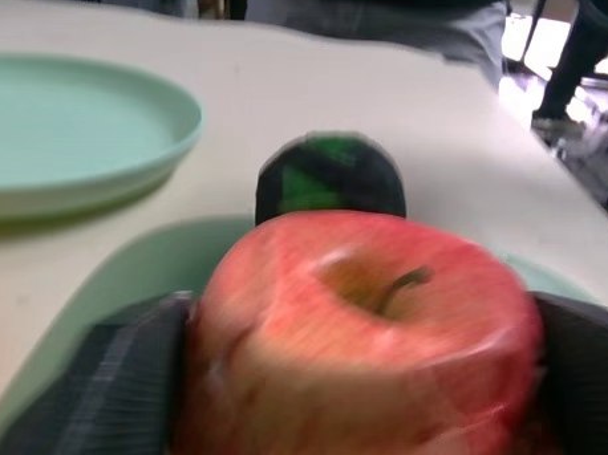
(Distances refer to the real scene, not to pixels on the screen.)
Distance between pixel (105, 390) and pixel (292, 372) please 2.4 centimeters
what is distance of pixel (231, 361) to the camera 7.4 centimeters
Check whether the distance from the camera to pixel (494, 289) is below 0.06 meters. No
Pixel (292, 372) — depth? 6.9 centimeters
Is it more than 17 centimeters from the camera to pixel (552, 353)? No
